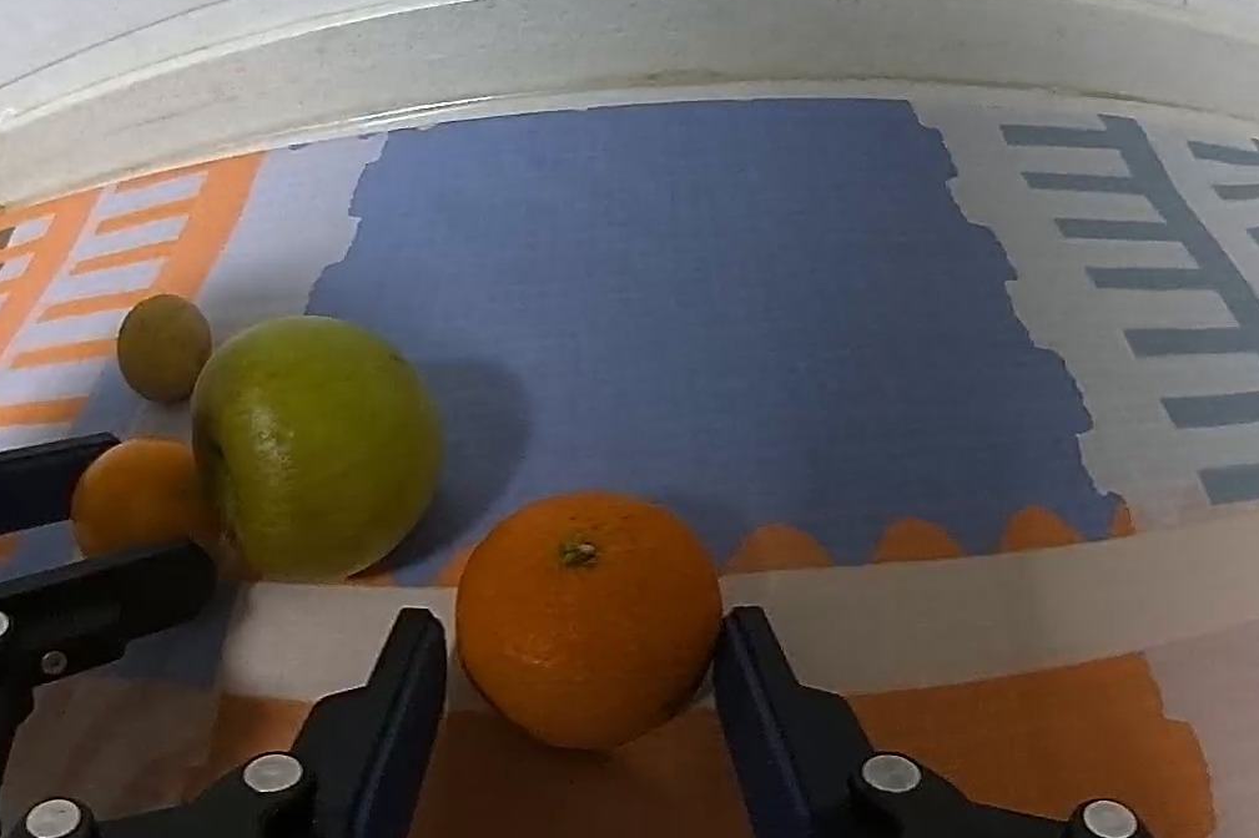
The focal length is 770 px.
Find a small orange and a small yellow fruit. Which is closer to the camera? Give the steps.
Small orange: pixel (592, 595), depth ≈ 10.3 cm
Small yellow fruit: pixel (162, 336), depth ≈ 17.5 cm
Comparison: 10.3 < 17.5
Answer: small orange
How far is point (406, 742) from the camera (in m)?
0.090
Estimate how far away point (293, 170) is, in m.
0.256
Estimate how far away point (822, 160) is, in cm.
22.2
